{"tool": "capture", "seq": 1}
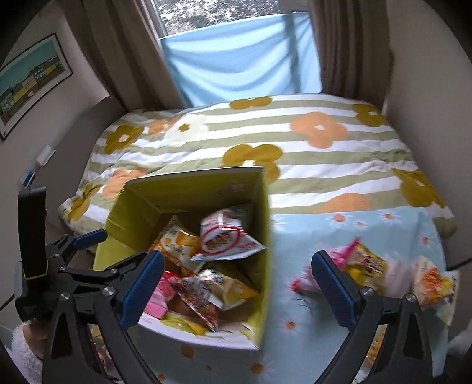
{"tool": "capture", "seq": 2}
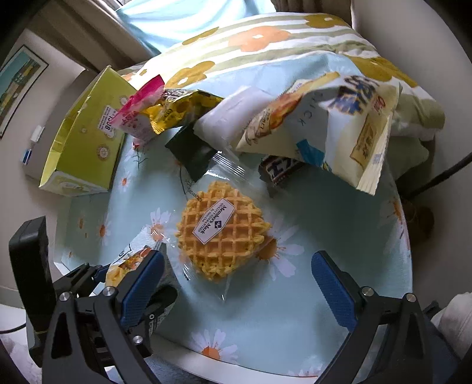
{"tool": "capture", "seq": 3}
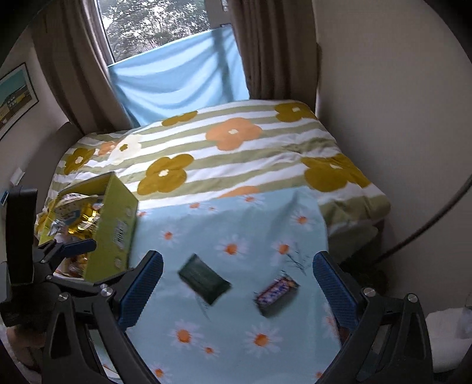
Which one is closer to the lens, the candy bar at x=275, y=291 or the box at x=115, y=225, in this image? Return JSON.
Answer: {"estimate": "candy bar"}
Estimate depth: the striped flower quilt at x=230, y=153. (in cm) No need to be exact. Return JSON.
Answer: {"estimate_cm": 80}
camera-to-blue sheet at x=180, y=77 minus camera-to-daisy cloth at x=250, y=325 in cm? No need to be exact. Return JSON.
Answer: {"estimate_cm": 89}
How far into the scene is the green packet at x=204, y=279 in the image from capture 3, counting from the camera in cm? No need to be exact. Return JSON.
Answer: {"estimate_cm": 30}
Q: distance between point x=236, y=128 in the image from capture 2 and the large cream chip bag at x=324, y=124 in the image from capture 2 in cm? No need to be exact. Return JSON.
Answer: {"estimate_cm": 10}
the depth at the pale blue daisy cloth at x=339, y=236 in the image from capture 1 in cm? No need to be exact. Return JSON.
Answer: {"estimate_cm": 31}
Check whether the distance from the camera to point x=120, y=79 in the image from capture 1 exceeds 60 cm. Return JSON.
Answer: {"estimate": true}
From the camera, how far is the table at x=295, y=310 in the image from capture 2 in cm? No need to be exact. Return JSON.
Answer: {"estimate_cm": 13}
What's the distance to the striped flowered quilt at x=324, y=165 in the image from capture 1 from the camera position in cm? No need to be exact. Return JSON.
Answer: {"estimate_cm": 64}
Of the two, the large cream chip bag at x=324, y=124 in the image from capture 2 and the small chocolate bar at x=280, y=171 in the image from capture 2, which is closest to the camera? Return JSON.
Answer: {"estimate": "large cream chip bag"}
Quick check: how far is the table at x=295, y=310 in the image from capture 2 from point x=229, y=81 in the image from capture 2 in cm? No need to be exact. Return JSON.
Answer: {"estimate_cm": 32}
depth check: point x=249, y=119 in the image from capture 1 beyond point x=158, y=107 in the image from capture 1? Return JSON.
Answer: {"estimate": false}
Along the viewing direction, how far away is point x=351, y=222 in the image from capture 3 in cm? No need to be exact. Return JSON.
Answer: {"estimate_cm": 47}
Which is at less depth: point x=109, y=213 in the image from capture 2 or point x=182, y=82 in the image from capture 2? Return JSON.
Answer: {"estimate": "point x=109, y=213 in the image from capture 2"}
